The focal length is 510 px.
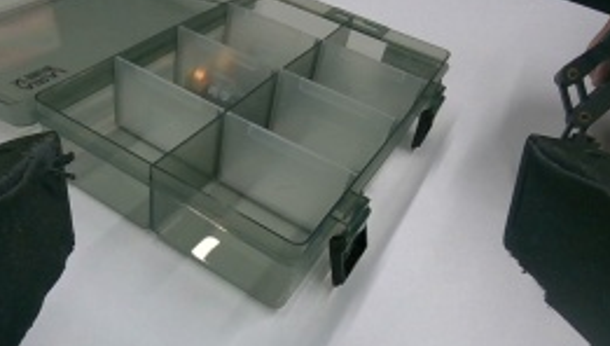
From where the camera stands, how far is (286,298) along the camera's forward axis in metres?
0.197

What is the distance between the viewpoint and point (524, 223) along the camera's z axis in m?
0.093

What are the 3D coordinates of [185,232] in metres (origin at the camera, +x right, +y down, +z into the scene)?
(-0.048, 0.024, 0.200)

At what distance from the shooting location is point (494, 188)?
294mm

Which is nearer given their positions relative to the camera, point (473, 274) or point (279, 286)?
point (279, 286)

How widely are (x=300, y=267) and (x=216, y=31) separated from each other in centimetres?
18.2

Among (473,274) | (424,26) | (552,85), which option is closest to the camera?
(473,274)

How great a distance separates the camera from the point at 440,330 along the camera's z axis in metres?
0.210

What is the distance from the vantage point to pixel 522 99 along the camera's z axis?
386 millimetres

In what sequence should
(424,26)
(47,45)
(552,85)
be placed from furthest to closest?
(424,26), (552,85), (47,45)

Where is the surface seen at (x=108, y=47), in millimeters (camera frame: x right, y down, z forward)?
(-127, -81, 317)

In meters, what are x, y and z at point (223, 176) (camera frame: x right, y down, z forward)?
(-0.039, 0.002, 0.239)

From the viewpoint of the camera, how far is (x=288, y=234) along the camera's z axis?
0.229m

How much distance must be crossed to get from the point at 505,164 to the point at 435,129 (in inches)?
1.79

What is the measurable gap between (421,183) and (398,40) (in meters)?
0.096

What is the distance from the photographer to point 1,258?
7.3cm

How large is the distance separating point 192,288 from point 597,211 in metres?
0.153

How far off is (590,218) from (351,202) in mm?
122

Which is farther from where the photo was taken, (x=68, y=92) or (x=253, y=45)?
(x=253, y=45)

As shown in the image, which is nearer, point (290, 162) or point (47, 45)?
point (290, 162)

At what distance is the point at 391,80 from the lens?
283 mm

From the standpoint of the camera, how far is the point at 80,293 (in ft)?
0.603

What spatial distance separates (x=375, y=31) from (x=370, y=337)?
0.199 m
